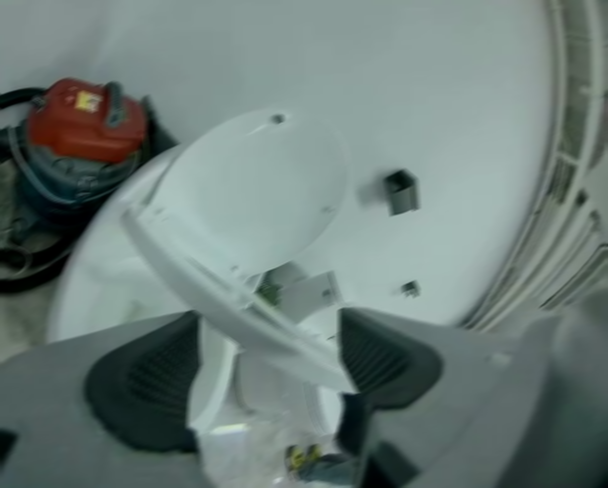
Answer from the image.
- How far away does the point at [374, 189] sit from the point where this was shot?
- approximately 84.5cm
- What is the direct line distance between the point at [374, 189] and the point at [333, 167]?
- approximately 51.6cm
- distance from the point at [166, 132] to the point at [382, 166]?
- approximately 84.9cm
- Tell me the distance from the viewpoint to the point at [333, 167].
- approximately 40.8cm
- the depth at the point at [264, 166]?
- approximately 35.4cm
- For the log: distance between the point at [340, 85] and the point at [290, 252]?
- approximately 58.2cm
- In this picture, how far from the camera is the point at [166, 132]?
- approximately 42.8cm
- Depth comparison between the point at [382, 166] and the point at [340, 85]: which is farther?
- the point at [382, 166]
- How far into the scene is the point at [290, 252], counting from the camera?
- approximately 51.4cm
